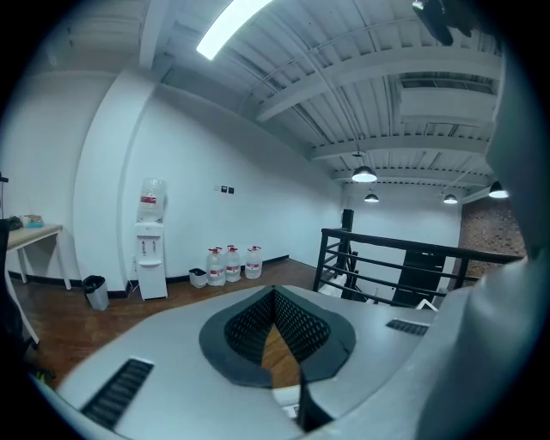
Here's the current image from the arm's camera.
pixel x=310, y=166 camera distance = 129.2in.
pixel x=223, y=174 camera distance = 70.3in.
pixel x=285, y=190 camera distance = 107.4in.
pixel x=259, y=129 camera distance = 81.1in.
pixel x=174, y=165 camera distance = 51.0in.
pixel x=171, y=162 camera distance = 49.7in.
